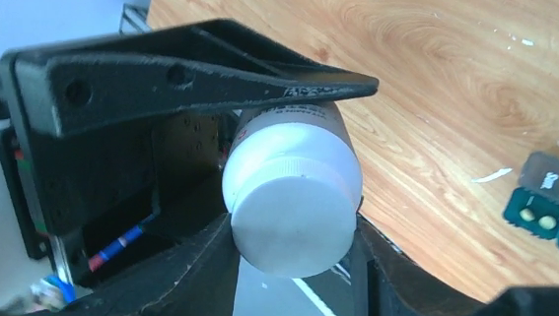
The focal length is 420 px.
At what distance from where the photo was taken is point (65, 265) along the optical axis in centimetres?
15.4

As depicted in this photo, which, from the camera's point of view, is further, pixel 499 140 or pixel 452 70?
pixel 452 70

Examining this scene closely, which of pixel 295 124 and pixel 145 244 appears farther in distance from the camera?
pixel 145 244

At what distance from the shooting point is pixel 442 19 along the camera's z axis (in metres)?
0.352

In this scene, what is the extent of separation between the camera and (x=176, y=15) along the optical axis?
24.54 inches

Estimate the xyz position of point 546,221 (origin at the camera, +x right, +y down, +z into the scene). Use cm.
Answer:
(20.1, 4.8, 30.1)

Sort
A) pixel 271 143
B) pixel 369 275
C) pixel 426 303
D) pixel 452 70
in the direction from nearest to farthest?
pixel 426 303, pixel 369 275, pixel 271 143, pixel 452 70

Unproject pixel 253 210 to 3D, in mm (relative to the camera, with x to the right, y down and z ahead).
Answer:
(-7, 16, 127)

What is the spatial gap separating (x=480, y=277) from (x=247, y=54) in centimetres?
29.1

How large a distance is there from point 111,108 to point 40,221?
0.045 m

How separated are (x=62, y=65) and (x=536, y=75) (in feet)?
1.033

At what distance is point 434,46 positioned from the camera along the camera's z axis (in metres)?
0.359

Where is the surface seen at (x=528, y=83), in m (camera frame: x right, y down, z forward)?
(0.190, -0.057, 0.309)

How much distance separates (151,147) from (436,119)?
269mm

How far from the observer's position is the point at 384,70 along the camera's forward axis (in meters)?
0.396

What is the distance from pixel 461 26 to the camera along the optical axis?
1.119 ft

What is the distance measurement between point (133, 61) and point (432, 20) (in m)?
0.300

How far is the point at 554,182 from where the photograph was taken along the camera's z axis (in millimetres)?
282

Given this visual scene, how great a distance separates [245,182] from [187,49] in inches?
3.00

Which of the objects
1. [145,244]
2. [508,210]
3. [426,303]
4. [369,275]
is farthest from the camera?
[508,210]

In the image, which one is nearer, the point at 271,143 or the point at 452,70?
the point at 271,143

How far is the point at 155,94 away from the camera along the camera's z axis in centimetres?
14.1

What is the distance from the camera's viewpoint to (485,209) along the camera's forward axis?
34.1cm
